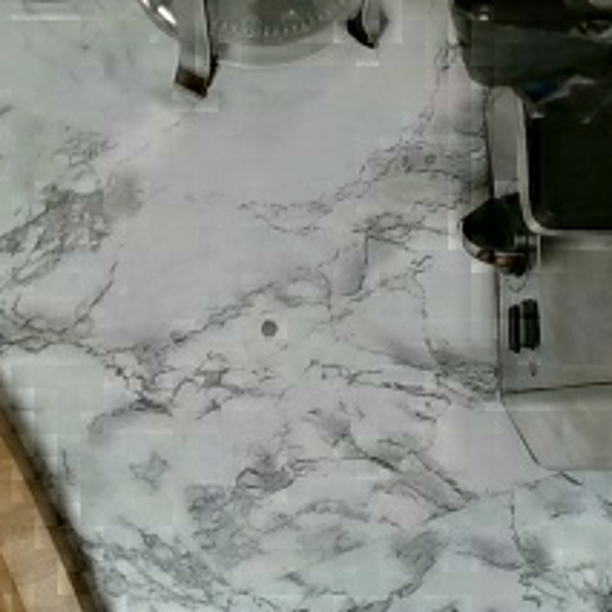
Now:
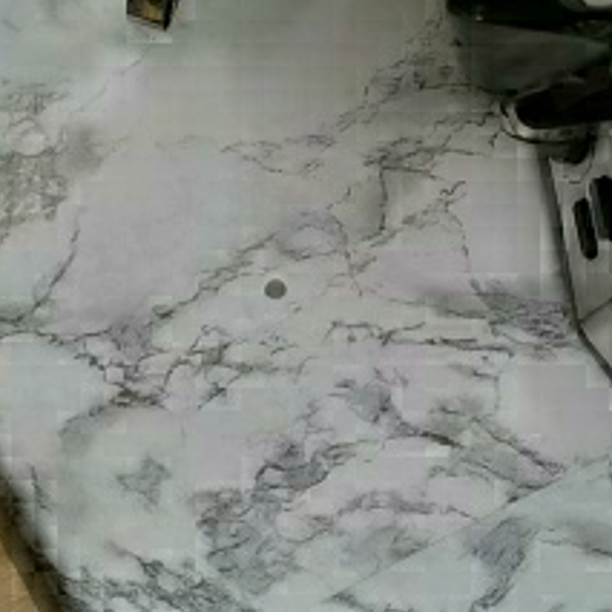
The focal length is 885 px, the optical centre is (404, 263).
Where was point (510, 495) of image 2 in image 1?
[431, 513]
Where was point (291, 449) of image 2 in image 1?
[267, 459]
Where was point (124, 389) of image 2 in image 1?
[142, 397]
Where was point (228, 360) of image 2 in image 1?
[225, 382]
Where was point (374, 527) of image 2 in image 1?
[324, 526]
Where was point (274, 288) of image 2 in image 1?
[268, 328]
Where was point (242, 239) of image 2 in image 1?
[247, 284]
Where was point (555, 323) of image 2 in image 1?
[487, 381]
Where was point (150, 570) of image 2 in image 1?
[149, 541]
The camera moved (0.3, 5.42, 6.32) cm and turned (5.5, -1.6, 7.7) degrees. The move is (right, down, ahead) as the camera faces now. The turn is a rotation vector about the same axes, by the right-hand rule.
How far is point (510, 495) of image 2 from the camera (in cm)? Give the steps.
Same point in image 1: (431, 513)
Lens distortion: small
Without the rotation = (431, 513) rotated by (-5.5, 1.6, -7.7) degrees = (497, 600)
Parallax in y = 600 - 495 = 105 px
Pixels from centre = 600 - 263 = 337 px
Depth = (focal length · move down - pixels from centre · move ahead) / parallax = (885 · 5.42 - 337 · 6.32) / 105 = (4796.7 - 2129.84) / 105 = 2666.86 / 105 = 25.4 cm
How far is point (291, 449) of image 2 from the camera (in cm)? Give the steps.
Same point in image 1: (267, 459)
Lens distortion: small
Without the rotation = (267, 459) rotated by (-5.5, 1.6, -7.7) degrees = (323, 565)
Parallax in y = 565 - 449 = 116 px
Pixels from centre = 565 - 263 = 302 px
Depth = (focal length · move down - pixels from centre · move ahead) / parallax = (885 · 5.42 - 302 · 6.32) / 116 = (4796.7 - 1908.64) / 116 = 2888.06 / 116 = 24.9 cm
